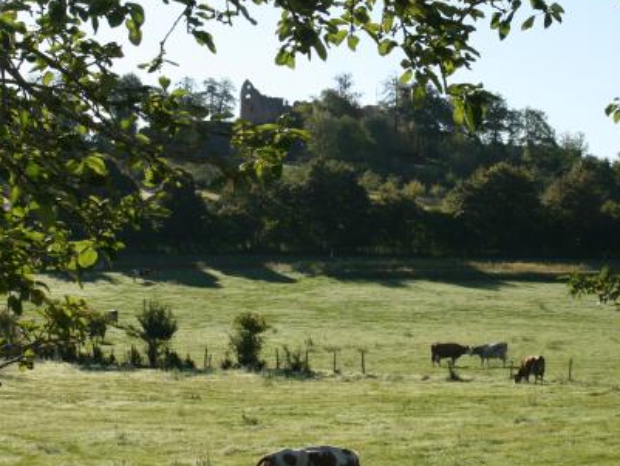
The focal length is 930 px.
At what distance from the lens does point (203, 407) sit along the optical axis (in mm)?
34434

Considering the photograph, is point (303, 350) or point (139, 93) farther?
point (303, 350)

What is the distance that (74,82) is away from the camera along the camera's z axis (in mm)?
8467

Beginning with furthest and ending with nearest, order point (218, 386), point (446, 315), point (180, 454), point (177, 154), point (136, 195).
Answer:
point (446, 315) → point (218, 386) → point (180, 454) → point (136, 195) → point (177, 154)

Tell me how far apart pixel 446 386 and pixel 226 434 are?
51.4ft

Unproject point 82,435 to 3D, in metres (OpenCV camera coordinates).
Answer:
(-6.65, 5.96, 27.79)

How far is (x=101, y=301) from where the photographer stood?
73215mm

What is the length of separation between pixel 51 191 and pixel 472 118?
305cm

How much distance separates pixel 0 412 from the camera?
33490 mm

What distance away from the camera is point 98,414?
1311 inches

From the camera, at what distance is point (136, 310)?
68.2 m

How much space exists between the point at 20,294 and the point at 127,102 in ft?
6.46

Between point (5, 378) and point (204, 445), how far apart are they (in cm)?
2148

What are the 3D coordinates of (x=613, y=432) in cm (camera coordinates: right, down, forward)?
(863, 569, 2586)

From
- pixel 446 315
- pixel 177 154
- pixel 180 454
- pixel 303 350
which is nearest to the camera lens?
pixel 177 154

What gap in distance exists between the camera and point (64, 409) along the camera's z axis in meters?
34.6

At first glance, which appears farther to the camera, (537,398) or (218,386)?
(218,386)

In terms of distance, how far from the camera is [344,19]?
806 centimetres

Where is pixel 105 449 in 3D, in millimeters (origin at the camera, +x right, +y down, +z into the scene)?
(-5459, 5816, 25333)

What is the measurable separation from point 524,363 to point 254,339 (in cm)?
1509

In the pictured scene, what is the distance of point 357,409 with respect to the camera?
3294 cm

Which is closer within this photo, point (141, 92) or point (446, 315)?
point (141, 92)

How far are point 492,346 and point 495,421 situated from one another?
74.8ft
